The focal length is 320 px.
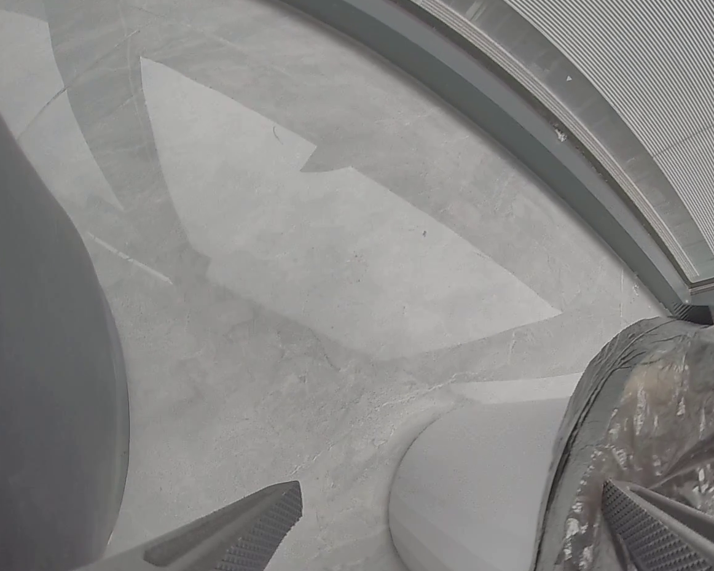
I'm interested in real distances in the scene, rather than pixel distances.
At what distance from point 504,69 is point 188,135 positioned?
38.7 cm

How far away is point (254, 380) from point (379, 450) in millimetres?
113

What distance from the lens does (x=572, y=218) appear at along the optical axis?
0.39m

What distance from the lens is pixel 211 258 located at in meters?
0.24

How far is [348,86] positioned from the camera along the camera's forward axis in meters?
0.32

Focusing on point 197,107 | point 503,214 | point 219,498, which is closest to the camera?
point 219,498

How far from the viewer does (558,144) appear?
36.6cm

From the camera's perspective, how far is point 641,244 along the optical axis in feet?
1.28

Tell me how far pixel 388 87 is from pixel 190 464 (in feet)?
1.32

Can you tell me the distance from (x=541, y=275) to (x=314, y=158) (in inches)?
11.06

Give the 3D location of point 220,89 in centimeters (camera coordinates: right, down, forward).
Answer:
(-13.4, -18.1, 27.6)

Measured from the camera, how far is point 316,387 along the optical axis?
0.24 metres

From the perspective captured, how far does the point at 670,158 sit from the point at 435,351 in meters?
0.48

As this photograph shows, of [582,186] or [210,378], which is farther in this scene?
[582,186]

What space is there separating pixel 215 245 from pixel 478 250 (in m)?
0.25

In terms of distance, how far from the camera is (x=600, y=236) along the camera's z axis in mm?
407

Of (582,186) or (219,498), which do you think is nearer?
(219,498)

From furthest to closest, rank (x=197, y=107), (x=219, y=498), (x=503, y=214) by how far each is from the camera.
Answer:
(x=503, y=214) > (x=197, y=107) > (x=219, y=498)

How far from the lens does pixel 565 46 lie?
0.30 metres

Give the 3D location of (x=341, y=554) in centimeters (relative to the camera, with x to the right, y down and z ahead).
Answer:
(-2.6, 21.1, 20.6)

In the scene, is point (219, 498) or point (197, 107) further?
point (197, 107)

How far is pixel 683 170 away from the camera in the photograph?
1.046 feet

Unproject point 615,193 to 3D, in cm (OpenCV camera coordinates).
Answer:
(40.1, -16.7, 39.6)
